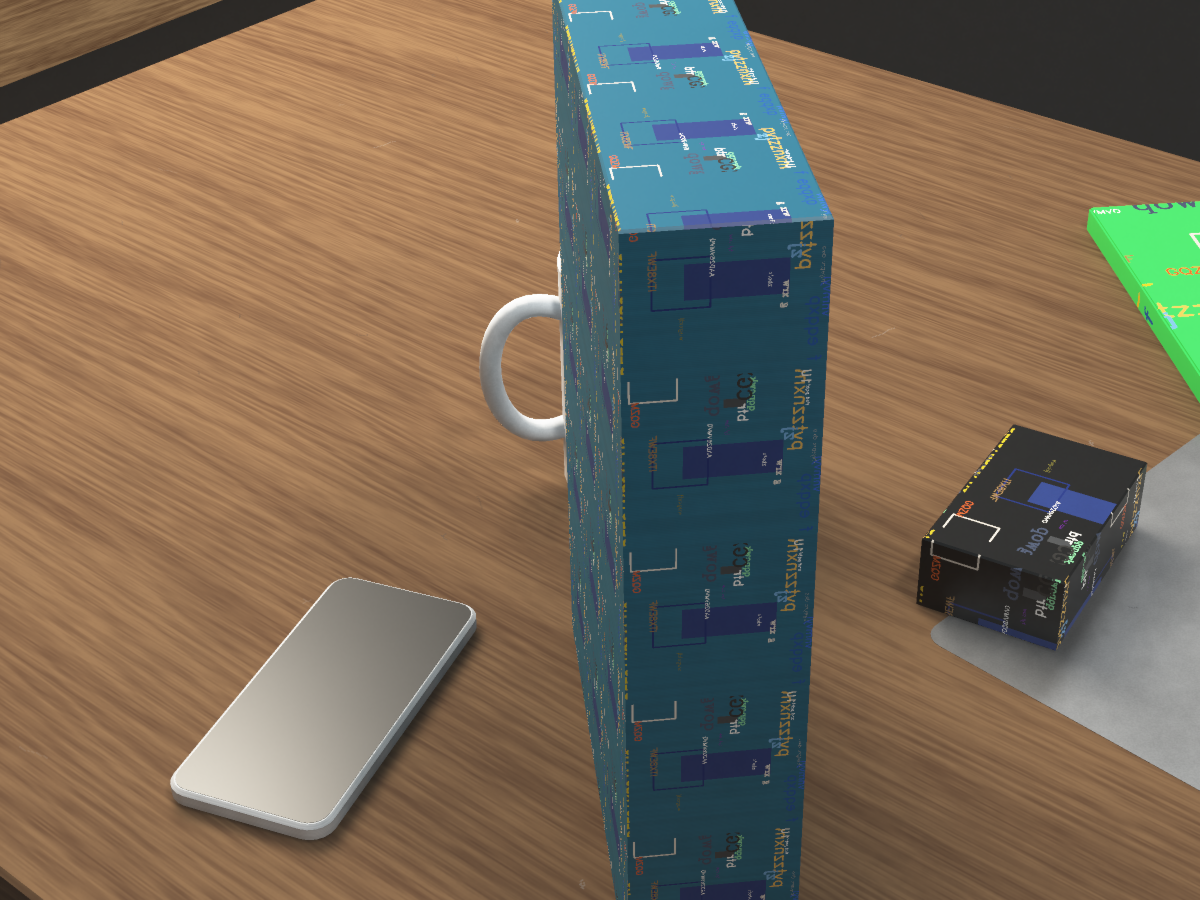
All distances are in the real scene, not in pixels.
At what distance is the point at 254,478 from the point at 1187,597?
421mm

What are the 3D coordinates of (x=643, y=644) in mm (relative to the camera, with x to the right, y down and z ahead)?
(13, 58, 594)

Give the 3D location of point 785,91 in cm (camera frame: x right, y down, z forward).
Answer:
(12.0, -23.1, 129.1)

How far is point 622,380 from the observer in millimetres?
542

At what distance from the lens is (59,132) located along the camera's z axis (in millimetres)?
1258

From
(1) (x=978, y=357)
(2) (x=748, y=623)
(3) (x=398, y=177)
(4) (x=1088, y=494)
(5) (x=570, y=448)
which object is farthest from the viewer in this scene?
(3) (x=398, y=177)

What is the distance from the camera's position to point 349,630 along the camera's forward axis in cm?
82.4

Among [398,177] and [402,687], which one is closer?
[402,687]

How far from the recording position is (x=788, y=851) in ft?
2.128

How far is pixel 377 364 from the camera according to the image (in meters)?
1.016

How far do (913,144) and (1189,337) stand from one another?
0.278 m

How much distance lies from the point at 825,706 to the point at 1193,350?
1.049 ft

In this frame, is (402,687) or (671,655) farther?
(402,687)

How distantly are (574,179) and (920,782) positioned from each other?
27.2 cm

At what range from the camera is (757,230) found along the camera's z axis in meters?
0.522

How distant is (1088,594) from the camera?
0.840 meters

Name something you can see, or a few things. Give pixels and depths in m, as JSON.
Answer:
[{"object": "phone", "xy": [325, 709], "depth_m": 0.783}]

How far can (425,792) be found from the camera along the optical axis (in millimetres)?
755
